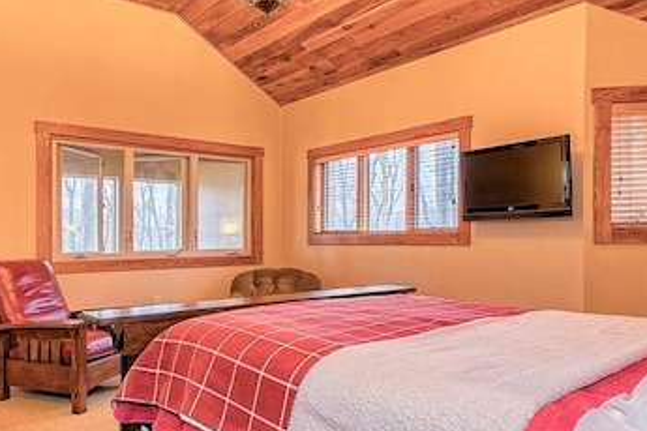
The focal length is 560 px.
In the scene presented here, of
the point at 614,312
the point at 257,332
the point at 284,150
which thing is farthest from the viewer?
the point at 284,150

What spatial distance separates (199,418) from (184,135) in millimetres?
4449

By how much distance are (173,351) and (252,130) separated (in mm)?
4666

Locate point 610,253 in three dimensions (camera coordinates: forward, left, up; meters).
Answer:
(4.17, -2.00, -0.28)

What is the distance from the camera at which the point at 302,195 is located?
20.8ft

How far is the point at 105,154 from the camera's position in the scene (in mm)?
5301

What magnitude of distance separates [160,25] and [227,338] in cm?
465

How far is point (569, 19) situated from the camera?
164 inches

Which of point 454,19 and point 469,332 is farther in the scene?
point 454,19

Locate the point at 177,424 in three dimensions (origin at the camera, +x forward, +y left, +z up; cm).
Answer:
(180, 49, -70)

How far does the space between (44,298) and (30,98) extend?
6.06 feet

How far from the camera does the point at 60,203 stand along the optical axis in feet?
16.3

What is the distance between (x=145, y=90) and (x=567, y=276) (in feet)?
13.4

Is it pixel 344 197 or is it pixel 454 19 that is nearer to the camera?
pixel 454 19

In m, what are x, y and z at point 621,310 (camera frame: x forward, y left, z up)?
(4.20, -2.09, -0.69)

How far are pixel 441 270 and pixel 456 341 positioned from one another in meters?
3.36

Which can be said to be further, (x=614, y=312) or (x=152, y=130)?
(x=152, y=130)

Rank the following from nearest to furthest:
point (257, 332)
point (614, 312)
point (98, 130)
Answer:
1. point (257, 332)
2. point (614, 312)
3. point (98, 130)

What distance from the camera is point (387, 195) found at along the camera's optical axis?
5547mm

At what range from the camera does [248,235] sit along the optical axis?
6306mm

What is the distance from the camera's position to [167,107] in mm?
5629

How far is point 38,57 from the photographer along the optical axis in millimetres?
4769

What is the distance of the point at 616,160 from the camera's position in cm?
426
